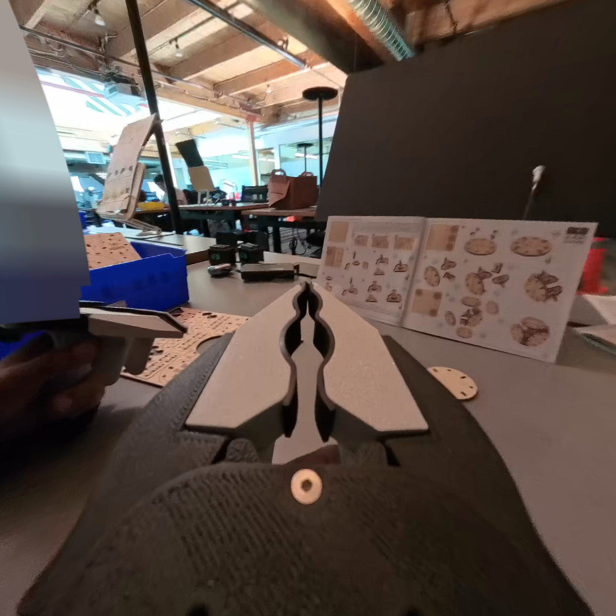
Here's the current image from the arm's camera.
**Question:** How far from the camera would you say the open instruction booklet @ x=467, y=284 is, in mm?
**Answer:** Close to 358 millimetres.

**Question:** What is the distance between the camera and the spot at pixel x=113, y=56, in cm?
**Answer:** 439.8 centimetres from the camera.

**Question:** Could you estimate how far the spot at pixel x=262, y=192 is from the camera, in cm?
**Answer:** Estimated at 331.5 centimetres.

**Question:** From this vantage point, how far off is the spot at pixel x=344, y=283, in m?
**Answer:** Maybe 0.469 metres.

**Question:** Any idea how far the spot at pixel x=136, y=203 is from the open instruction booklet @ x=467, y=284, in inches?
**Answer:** I'd say 46.4 inches.

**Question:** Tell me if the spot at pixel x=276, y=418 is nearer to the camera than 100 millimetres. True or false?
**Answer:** True

